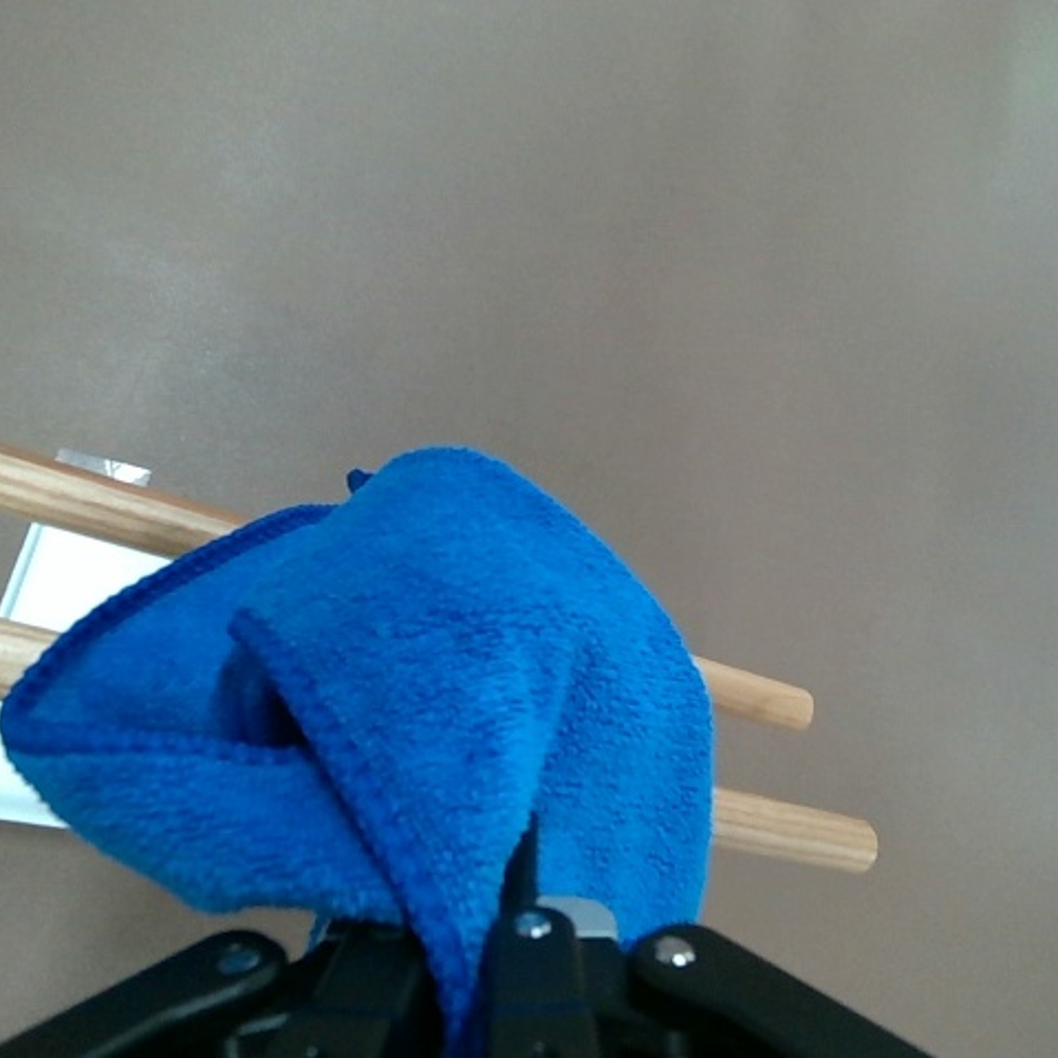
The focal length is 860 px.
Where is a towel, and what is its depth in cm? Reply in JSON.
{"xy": [327, 715], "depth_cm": 11.9}
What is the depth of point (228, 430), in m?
0.314
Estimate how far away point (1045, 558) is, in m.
0.496
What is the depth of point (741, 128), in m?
0.476
